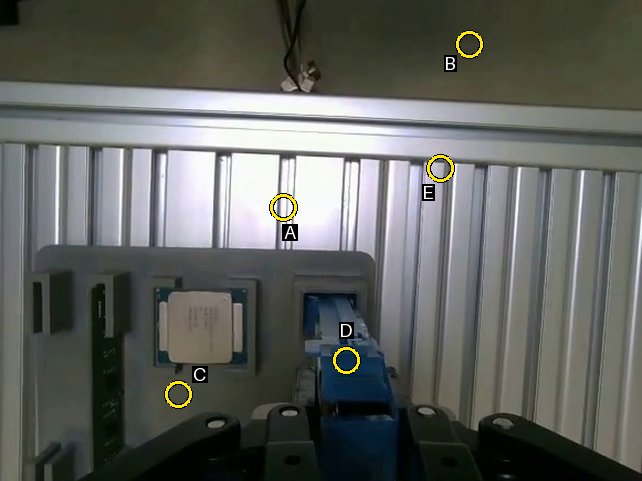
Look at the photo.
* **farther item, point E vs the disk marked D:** point E
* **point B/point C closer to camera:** point C
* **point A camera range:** 10.6 in
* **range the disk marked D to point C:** 7.0 in
